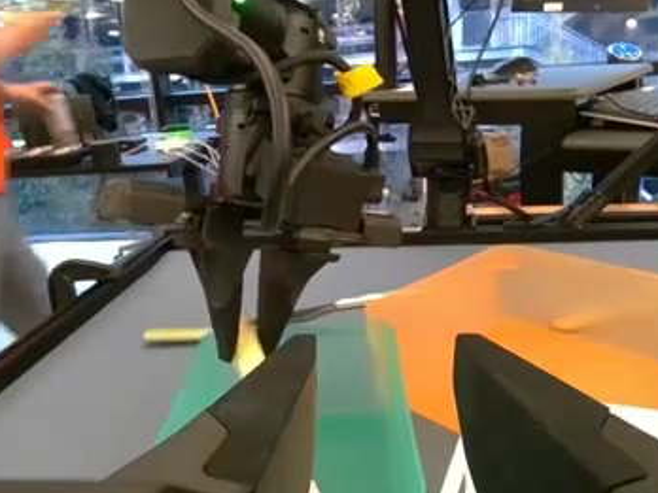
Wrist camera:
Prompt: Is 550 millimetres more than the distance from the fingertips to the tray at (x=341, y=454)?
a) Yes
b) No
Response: a

